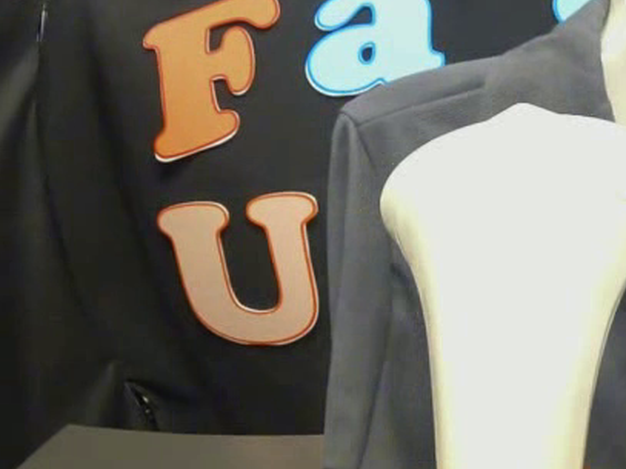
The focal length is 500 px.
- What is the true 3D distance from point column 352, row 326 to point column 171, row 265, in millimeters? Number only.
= 854
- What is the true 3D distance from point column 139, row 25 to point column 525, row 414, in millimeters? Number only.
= 1102
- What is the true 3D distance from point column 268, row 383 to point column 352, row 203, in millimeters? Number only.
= 873
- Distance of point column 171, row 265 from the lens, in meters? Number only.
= 1.019
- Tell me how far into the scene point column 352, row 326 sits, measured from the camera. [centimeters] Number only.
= 22.9
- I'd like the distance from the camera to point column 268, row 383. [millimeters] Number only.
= 1015
